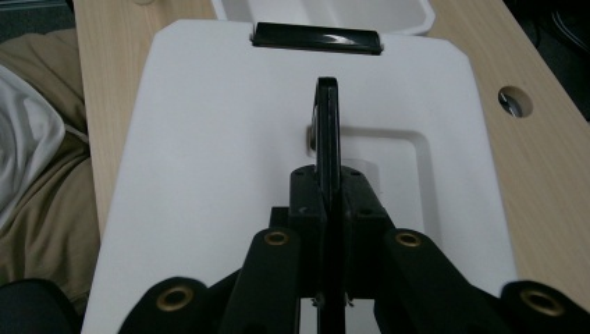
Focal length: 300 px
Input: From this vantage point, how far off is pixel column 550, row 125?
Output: 39.6 centimetres
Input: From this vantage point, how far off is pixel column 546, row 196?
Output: 35.9 centimetres
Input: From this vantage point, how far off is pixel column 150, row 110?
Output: 13.1 centimetres
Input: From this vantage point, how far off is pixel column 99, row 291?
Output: 9.6 centimetres
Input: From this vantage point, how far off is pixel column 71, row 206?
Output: 37.4 centimetres
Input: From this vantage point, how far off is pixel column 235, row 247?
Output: 10.7 centimetres
